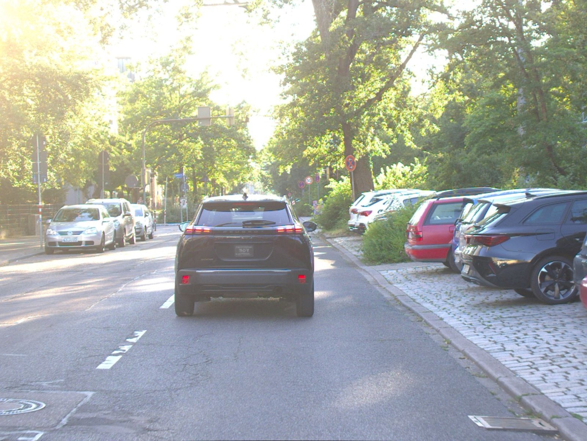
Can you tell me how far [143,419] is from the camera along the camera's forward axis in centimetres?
861

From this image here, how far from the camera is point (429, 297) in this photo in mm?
19620

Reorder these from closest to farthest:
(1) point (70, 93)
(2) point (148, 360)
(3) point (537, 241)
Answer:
(2) point (148, 360) → (3) point (537, 241) → (1) point (70, 93)

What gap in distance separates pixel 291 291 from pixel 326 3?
32.5 meters

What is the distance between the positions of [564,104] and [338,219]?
17.6 meters

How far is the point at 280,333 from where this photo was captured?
13.9 m

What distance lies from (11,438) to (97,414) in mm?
1035

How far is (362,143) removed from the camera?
4712 centimetres

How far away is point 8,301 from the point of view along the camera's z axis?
1881cm

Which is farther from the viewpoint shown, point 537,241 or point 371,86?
point 371,86

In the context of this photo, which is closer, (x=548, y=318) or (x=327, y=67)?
(x=548, y=318)

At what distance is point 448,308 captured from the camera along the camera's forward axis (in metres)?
17.3

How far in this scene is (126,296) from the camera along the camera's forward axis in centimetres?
1896

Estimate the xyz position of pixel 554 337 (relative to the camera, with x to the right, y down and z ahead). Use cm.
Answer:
(269, 120, 1298)

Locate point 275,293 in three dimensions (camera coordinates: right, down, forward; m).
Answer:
(-0.22, 0.87, 15.03)

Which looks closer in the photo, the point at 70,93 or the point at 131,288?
the point at 131,288

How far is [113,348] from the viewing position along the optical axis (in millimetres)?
12342

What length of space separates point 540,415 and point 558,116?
2611 centimetres

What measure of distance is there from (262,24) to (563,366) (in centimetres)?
3879

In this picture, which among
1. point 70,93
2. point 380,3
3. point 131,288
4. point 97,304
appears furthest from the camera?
point 380,3

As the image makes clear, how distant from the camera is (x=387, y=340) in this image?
13514 mm

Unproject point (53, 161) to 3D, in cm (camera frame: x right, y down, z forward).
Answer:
(-776, -188, 4046)

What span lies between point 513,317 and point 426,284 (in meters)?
6.69
